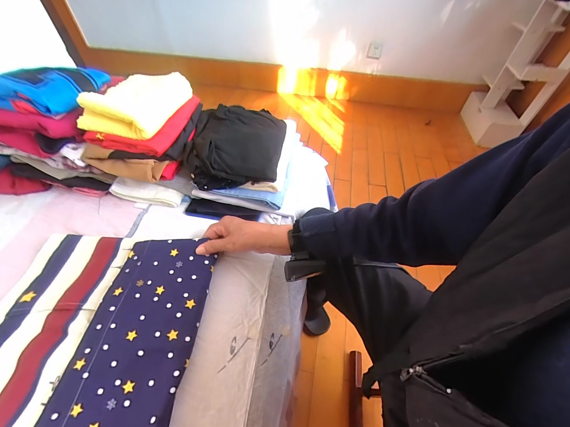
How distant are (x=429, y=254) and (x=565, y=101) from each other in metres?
1.56

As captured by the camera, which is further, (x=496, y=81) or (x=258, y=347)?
(x=496, y=81)

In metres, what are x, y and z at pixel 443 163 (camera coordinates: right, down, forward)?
(0.888, -0.277, 1.453)

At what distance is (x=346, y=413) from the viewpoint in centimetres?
73.7

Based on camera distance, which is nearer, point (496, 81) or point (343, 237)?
point (343, 237)

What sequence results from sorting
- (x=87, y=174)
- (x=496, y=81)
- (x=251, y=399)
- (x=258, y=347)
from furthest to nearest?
(x=496, y=81)
(x=87, y=174)
(x=258, y=347)
(x=251, y=399)

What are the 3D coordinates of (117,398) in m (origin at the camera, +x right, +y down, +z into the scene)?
(-0.218, 0.241, 0.339)

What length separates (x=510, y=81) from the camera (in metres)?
1.38

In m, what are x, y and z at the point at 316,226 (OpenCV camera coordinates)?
(0.051, 0.020, 0.415)

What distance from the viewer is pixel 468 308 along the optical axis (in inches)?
8.91

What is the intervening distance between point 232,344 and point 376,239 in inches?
10.91

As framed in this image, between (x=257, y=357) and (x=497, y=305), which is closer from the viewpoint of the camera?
(x=497, y=305)

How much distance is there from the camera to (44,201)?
585 millimetres

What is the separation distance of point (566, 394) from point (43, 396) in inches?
21.59

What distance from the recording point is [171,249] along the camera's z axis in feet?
1.52

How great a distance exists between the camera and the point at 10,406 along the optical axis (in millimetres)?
344

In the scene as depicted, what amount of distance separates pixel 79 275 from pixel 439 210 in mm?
581

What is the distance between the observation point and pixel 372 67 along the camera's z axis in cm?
162.3

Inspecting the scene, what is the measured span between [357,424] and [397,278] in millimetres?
480

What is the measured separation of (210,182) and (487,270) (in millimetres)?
469

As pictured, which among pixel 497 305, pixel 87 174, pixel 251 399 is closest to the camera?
pixel 497 305

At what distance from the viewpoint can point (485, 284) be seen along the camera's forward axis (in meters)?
0.22

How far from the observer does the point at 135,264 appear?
0.46 metres
